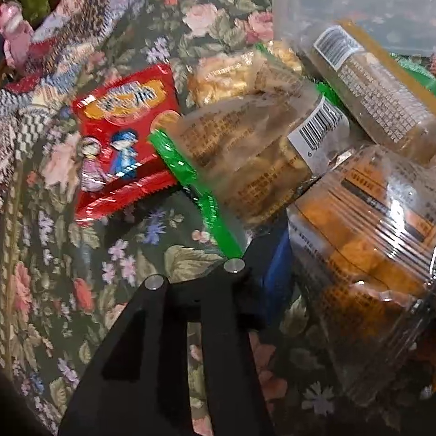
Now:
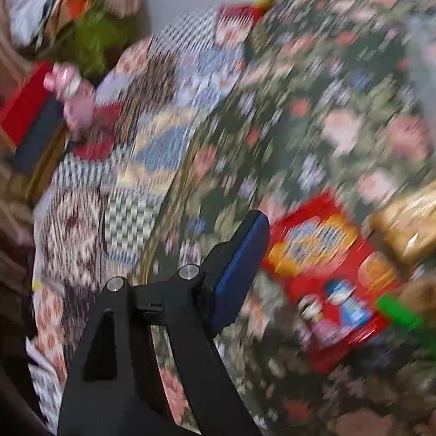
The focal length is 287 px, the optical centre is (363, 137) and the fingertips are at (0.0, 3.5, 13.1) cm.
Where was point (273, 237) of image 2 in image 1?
[97, 94]
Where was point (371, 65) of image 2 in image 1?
out of view
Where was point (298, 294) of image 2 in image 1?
[88, 135]
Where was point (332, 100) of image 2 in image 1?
out of view
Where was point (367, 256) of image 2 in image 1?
[168, 109]
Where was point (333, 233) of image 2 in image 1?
[149, 92]
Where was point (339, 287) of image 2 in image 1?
[129, 135]
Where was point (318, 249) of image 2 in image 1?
[128, 103]
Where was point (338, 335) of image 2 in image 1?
[100, 180]
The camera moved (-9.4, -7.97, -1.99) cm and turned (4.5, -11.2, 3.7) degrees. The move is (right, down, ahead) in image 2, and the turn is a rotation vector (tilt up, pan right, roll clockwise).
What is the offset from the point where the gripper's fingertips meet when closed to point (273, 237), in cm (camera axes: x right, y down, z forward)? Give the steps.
Same point in image 1: (97, 94)
Lens distortion: too large to triangulate
Estimated depth ~ 19.1 cm
Right of the camera ~ -6.5 cm
Down from the camera ~ 7.2 cm
Offset = (right, down, depth) - fingertips = (-6.5, 7.2, 19.1) - (0.0, 3.5, 13.1) = (-6.5, 3.7, 6.0) cm
Would the fingertips close on that exact spot? no
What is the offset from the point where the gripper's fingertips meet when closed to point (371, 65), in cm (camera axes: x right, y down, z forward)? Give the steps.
Same point in image 1: out of view, so can't triangulate
Estimated depth ~ 33.7 cm
Right of the camera ~ 0.9 cm
Down from the camera ~ -8.7 cm
Offset = (right, down, depth) - fingertips = (0.9, -8.7, 33.7) - (0.0, 3.5, 13.1) = (0.9, -12.2, 20.6) cm
Would the fingertips close on that exact spot? no
